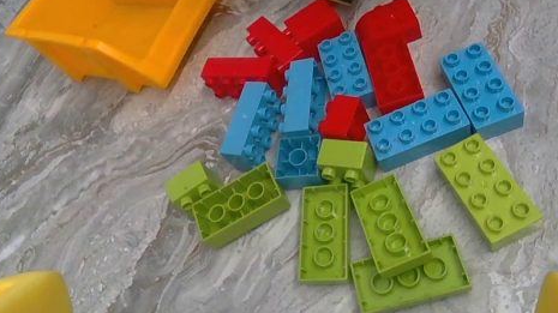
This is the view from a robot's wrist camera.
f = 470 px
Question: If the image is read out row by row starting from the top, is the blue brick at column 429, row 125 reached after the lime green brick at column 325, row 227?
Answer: no

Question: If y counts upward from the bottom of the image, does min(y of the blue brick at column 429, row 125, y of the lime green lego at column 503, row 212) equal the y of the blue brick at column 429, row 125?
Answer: no

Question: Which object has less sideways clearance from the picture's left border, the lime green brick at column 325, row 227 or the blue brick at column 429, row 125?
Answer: the lime green brick

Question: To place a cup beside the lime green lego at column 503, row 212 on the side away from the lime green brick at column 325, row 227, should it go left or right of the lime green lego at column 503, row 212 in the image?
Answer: right

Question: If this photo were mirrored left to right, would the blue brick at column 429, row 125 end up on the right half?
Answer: no

